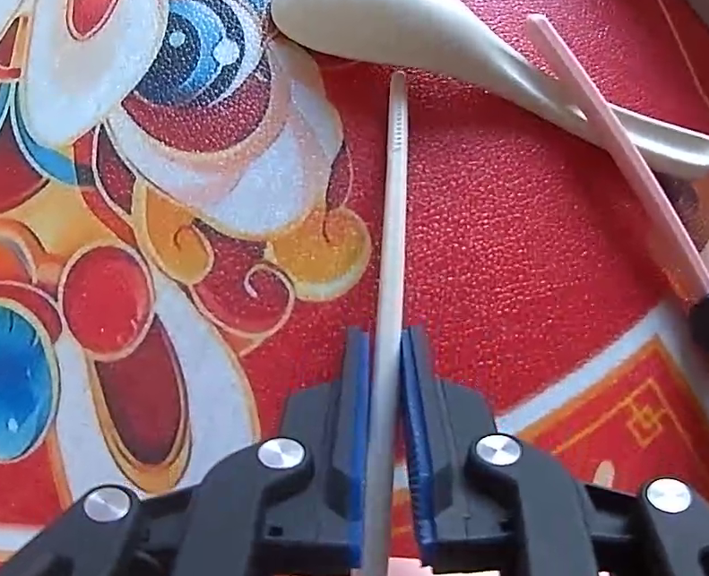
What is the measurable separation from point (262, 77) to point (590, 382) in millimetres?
126

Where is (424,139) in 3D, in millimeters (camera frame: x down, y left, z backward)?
(-41, -20, -150)

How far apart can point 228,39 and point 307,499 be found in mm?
127

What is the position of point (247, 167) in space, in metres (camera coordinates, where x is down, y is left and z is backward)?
(-0.031, 0.028, -0.140)

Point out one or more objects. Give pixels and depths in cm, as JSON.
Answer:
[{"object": "white chopstick", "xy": [390, 211], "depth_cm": 13.7}]

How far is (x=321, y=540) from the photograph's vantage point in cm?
7.2

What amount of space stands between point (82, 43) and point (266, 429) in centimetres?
12.2

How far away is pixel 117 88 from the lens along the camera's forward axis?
0.454 ft

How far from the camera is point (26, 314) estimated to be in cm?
12.3

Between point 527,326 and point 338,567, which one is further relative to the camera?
point 527,326

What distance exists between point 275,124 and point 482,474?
105 millimetres

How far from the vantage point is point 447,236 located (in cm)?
14.5

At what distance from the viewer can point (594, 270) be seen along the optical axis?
0.150 metres

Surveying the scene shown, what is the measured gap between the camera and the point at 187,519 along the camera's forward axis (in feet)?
0.229

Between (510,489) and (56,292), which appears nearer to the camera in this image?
(510,489)

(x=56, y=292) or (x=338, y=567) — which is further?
(x=56, y=292)

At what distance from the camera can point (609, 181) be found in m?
0.157

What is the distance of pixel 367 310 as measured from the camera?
5.41 inches
